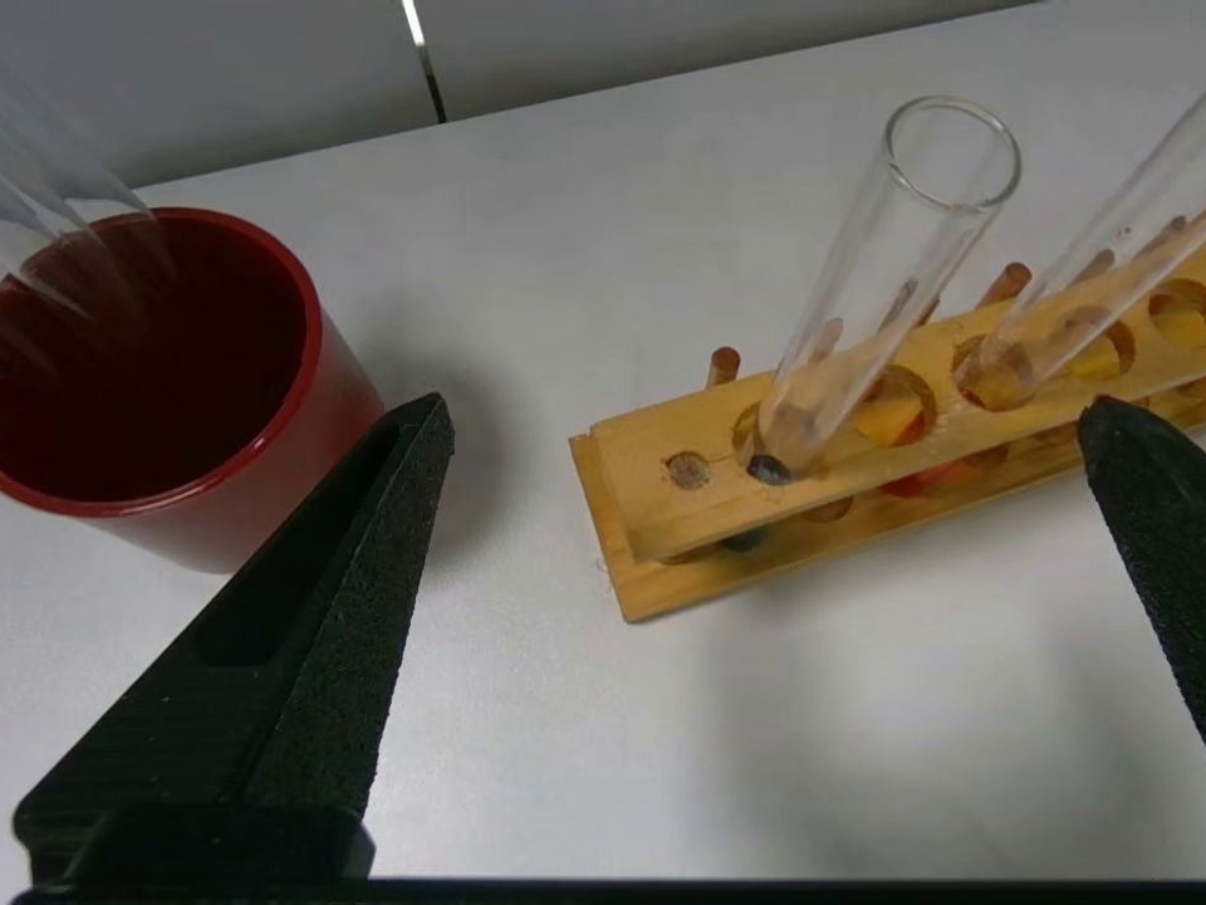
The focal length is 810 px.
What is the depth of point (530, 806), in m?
0.240
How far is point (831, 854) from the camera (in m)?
0.239
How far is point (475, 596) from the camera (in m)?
0.261
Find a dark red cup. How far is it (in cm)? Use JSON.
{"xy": [196, 400], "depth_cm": 24.6}
